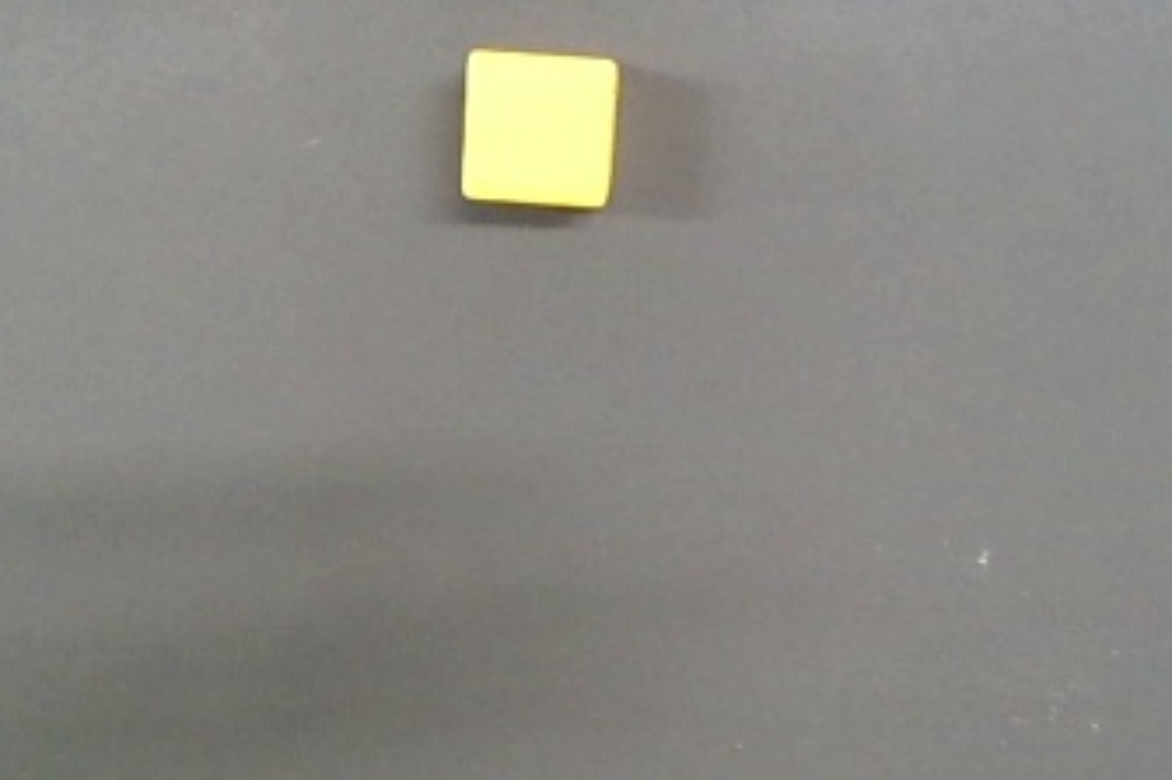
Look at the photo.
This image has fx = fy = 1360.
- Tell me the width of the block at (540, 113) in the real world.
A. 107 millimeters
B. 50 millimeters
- B
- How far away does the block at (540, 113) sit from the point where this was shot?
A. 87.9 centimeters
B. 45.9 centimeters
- B
